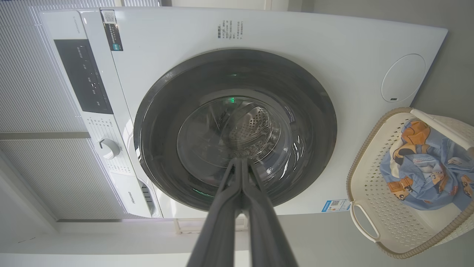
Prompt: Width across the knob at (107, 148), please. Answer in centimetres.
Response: Measured across, the knob at (107, 148) comes to 5.0 centimetres.

